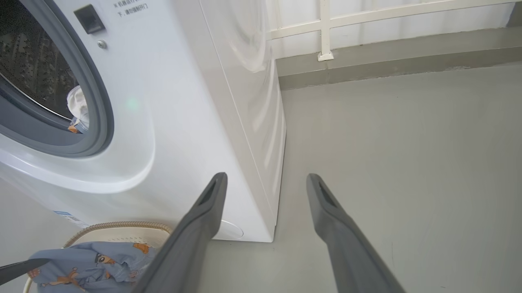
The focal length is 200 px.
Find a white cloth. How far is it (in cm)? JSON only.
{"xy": [76, 103], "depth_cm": 33.7}
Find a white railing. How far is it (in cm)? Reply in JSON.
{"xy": [343, 20], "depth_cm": 81.5}
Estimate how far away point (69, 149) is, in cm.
32.7
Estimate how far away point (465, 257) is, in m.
0.323
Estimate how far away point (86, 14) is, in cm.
17.2
